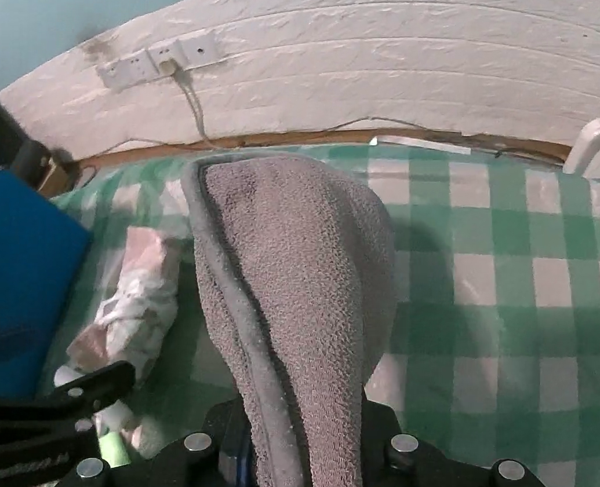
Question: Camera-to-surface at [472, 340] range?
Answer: About 204mm

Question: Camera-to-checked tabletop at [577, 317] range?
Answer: About 189mm

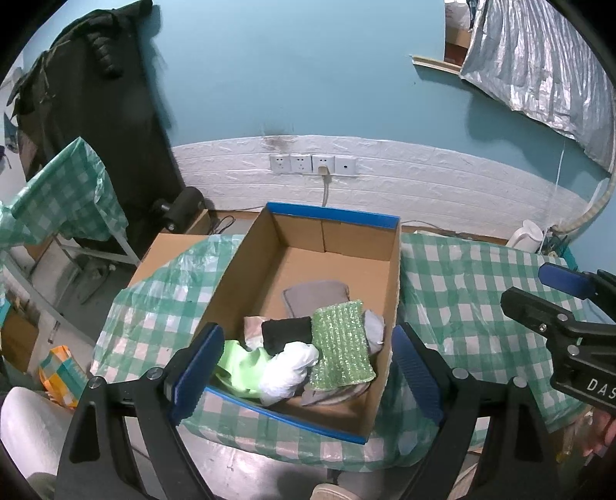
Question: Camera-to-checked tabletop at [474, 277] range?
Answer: About 404mm

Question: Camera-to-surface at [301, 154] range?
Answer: About 845mm

